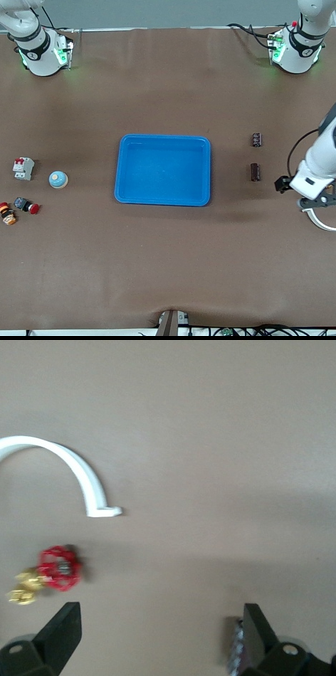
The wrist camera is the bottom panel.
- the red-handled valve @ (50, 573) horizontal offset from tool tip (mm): 123 left
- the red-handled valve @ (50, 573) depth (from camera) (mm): 283
